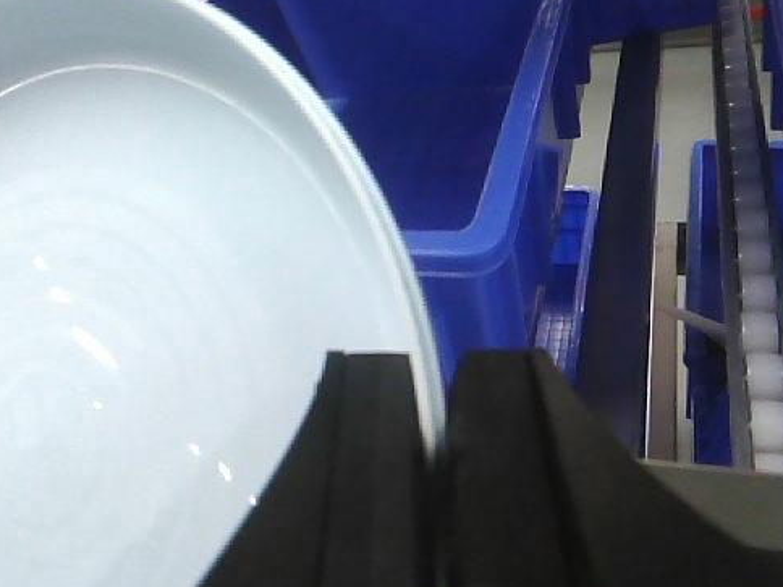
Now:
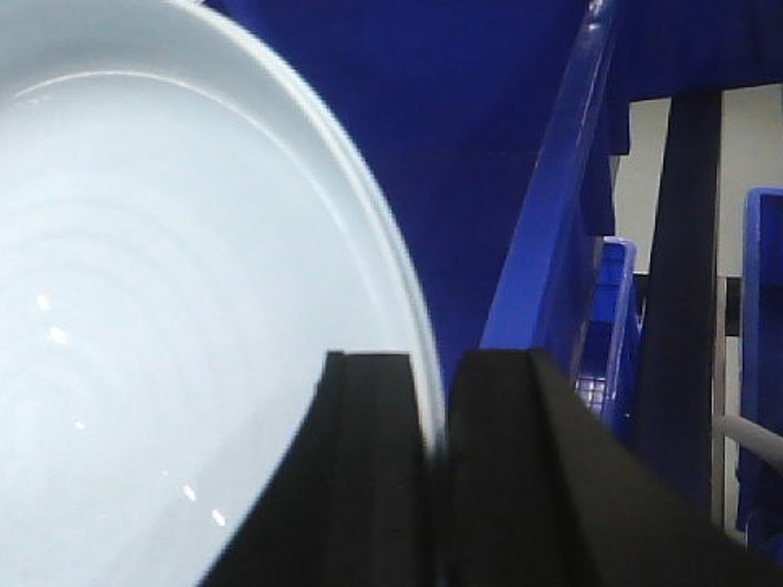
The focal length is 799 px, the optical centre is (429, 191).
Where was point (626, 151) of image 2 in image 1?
[588, 80]
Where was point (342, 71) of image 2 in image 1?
[356, 24]
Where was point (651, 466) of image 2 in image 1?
[607, 269]
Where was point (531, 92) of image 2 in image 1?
[511, 36]
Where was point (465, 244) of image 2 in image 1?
[462, 152]
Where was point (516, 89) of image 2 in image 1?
[499, 34]
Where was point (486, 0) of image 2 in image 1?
out of view
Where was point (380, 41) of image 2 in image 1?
out of view
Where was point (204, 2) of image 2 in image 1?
out of view
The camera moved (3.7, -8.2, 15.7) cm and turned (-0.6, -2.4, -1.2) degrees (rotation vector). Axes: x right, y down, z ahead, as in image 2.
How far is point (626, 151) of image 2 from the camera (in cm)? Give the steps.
Same point in image 1: (588, 80)
Lens distortion: small
With the camera's turn undone = (588, 80) rotated by (0.6, 2.4, 1.2) degrees = (626, 74)
Parallax in y = 74 - 151 = -77 px
Pixels from centre = 74 - 191 = -117 px
Depth = (focal length * move down - pixels from centre * move ahead) / parallax = (799 * (-8.2) - (-117) * 15.7) / (-77) = (-6551.8 - (-1836.9)) / (-77) = -4714.9 / (-77) = 61.2 cm
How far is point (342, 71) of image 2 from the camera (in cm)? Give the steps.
Same point in image 1: (356, 24)
Lens distortion: small
With the camera's turn undone = (356, 24) rotated by (0.6, 2.4, 1.2) degrees = (393, 15)
Parallax in y = 15 - 71 = -56 px
Pixels from centre = 15 - 191 = -176 px
Depth = (focal length * move down - pixels from centre * move ahead) / parallax = (799 * (-8.2) - (-176) * 15.7) / (-56) = (-6551.8 - (-2763.2)) / (-56) = -3788.6 / (-56) = 67.7 cm
